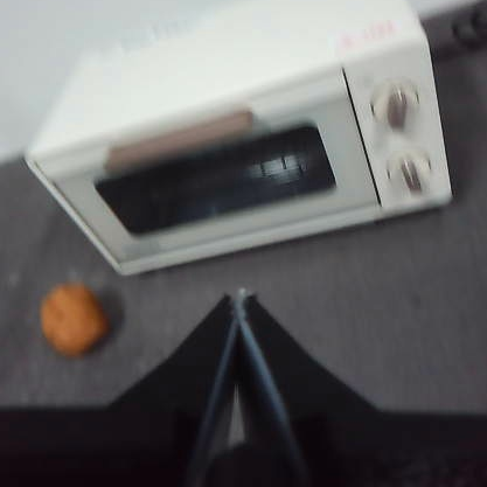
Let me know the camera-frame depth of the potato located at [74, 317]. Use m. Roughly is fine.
That's 0.53 meters.

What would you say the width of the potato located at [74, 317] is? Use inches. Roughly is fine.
Somewhere near 3 inches.

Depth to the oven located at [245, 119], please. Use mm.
423 millimeters.

